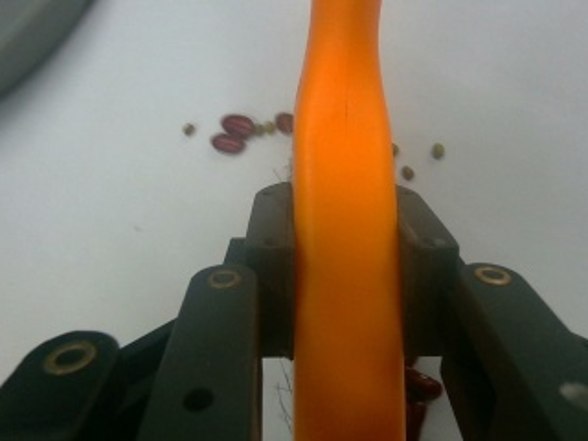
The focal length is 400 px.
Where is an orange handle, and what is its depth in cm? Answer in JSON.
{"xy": [350, 388], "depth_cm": 7.9}
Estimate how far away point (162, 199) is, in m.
0.180
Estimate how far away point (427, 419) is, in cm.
13.4
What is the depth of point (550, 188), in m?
0.139
